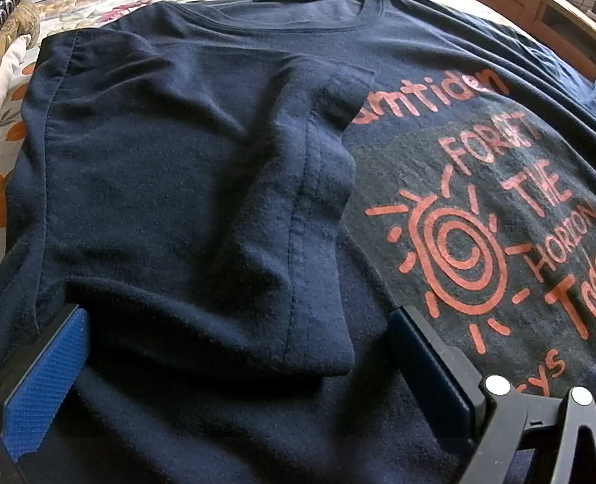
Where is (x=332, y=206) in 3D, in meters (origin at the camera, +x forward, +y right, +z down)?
(0.133, 0.013, -0.013)

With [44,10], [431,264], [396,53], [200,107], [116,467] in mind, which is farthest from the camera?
[44,10]

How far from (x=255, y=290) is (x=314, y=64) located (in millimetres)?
136

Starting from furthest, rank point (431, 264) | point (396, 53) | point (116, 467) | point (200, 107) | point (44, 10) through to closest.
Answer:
1. point (44, 10)
2. point (396, 53)
3. point (200, 107)
4. point (431, 264)
5. point (116, 467)

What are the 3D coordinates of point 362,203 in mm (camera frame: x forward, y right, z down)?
(147, 27, -16)

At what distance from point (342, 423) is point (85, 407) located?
0.258 ft

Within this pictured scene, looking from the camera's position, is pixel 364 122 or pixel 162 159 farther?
pixel 364 122

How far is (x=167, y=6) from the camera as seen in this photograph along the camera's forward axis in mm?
212

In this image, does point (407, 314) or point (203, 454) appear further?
point (407, 314)

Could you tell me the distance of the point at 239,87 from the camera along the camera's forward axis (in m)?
0.175

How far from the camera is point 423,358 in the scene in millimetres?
92

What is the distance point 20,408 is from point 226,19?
265 millimetres

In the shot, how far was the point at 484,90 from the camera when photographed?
20.8 cm

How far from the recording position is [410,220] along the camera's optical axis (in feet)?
0.476

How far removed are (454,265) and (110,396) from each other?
5.28 inches

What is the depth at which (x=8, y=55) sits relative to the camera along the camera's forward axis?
0.513ft

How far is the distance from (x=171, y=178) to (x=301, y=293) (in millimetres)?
72

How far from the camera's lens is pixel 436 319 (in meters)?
0.123

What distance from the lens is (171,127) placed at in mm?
150

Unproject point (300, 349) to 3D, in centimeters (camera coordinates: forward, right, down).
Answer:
(10.0, 0.1, 3.1)

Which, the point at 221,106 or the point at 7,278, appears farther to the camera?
the point at 221,106

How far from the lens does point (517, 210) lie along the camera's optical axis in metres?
0.154

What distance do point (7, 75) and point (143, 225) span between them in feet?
0.601
